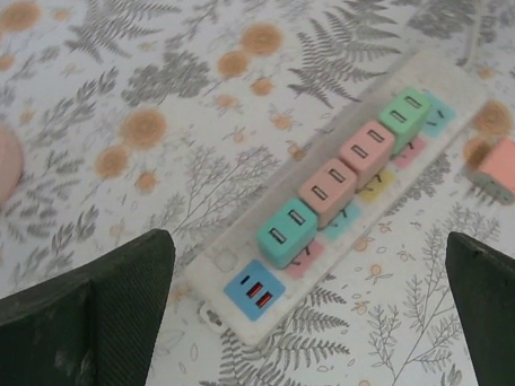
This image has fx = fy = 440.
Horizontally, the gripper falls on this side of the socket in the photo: left
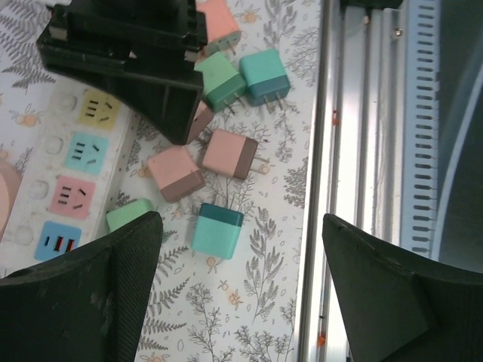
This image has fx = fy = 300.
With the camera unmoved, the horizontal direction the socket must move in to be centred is right.
